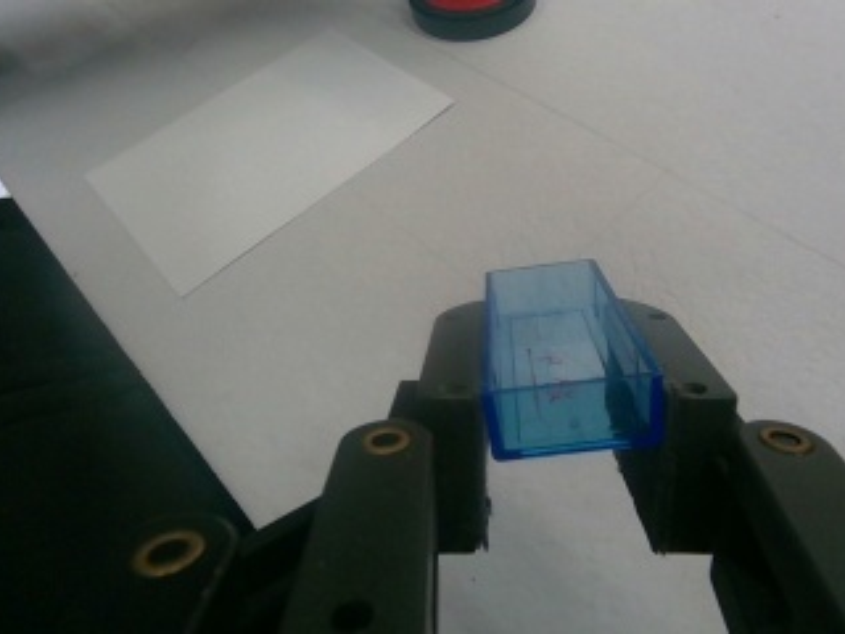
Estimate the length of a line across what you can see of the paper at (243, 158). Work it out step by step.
Physical span ≈ 14.5 cm
Edges: (134, 236), (382, 60)
Span in pixels = √((382 - 134)² + (236 - 60)²) = 304 px
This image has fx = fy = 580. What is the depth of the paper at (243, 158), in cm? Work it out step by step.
Distance = focal length × physical span / span in pixels = 580 × 14.5 / 304 = 27.7 cm
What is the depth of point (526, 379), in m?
0.081
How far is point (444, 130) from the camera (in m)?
0.262
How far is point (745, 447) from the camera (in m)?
0.069
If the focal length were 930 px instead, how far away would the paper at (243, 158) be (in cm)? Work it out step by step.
Distance = focal length × physical span / span in pixels = 930 × 14.5 / 304 = 44.4 cm
